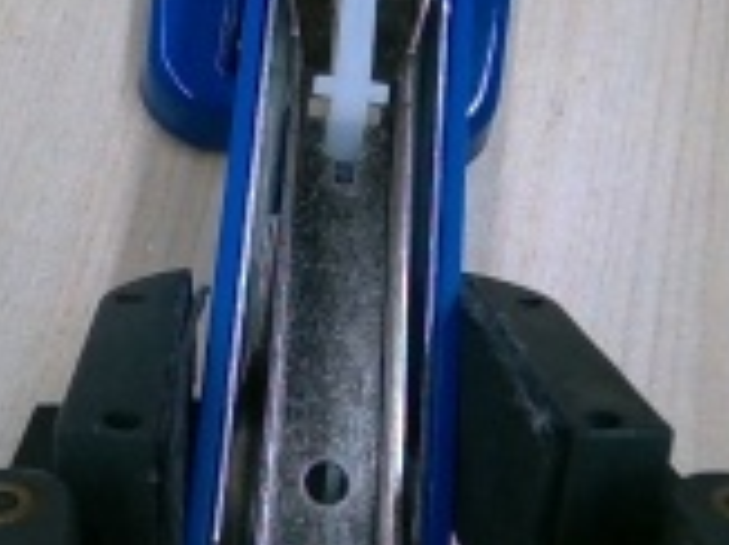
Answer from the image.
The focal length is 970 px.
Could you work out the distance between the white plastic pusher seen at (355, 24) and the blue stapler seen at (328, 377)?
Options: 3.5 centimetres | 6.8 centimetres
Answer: 3.5 centimetres
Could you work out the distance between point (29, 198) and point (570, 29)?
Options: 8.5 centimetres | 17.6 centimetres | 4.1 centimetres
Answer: 8.5 centimetres
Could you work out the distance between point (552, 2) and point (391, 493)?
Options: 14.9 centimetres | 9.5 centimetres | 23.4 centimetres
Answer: 9.5 centimetres
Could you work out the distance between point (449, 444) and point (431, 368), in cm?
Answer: 0.7 centimetres
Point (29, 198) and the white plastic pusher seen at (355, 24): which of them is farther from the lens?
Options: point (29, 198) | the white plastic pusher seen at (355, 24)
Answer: point (29, 198)
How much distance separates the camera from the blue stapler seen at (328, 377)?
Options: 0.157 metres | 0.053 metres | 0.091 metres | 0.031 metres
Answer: 0.091 metres
